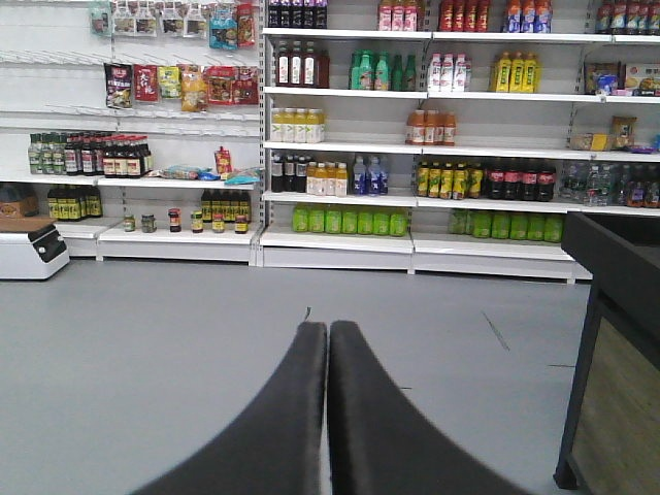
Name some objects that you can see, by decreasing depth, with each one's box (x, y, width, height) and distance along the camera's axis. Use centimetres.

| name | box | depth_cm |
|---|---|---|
| small glass jar | [124, 214, 12, 18] | 302.8 |
| snack bag | [158, 66, 24, 33] | 302.6 |
| snack bag | [133, 64, 26, 38] | 302.2 |
| snack bag | [179, 64, 29, 48] | 301.5 |
| snack bag | [104, 63, 28, 46] | 301.2 |
| small glass jar | [235, 214, 14, 20] | 301.0 |
| green jar | [472, 210, 20, 28] | 300.4 |
| green jar | [491, 211, 21, 28] | 299.8 |
| green jar | [509, 212, 20, 28] | 299.2 |
| green jar | [527, 213, 19, 28] | 298.2 |
| small glass jar | [141, 214, 15, 19] | 296.7 |
| white store shelf | [263, 189, 154, 18] | 292.6 |
| green bottle | [403, 55, 14, 37] | 291.5 |
| green bottle | [390, 55, 13, 37] | 289.6 |
| orange bottle | [442, 112, 15, 34] | 286.8 |
| green bottle | [374, 52, 16, 39] | 272.8 |
| yellow bottle | [495, 52, 17, 40] | 268.7 |
| yellow bottle | [522, 53, 14, 40] | 268.5 |
| yellow bottle | [508, 52, 17, 41] | 268.1 |

